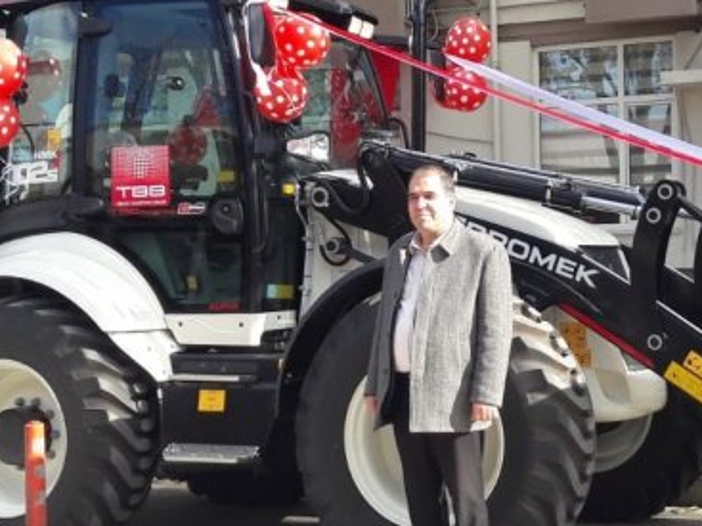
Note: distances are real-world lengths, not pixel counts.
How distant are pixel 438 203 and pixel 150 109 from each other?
2.01m

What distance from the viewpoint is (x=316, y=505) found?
21.3 feet

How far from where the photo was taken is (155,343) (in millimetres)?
7217

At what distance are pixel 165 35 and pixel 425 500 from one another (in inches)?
106

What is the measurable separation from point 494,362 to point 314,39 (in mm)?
1921

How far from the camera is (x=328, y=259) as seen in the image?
23.6 ft

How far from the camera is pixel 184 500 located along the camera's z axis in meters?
9.24

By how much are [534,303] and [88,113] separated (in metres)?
2.45

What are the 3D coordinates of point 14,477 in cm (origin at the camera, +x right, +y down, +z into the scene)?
(-166, 106, 745)

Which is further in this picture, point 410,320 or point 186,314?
point 186,314

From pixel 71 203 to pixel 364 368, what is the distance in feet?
6.58

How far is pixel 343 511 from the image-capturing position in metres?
6.48

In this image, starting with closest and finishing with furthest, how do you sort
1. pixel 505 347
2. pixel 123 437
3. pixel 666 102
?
1. pixel 505 347
2. pixel 123 437
3. pixel 666 102

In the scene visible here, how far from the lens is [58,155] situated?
300 inches

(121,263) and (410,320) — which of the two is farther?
(121,263)

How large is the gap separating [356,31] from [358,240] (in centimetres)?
137

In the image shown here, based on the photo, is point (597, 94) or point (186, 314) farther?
point (597, 94)

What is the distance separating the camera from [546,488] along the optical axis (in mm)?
6052

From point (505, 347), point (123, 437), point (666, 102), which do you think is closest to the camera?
point (505, 347)

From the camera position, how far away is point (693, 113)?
1757cm

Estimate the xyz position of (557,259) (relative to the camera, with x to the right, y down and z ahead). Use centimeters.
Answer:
(91, -2, 654)

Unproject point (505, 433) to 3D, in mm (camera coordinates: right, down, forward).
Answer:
(640, 704, 6135)

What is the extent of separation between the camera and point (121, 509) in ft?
23.1
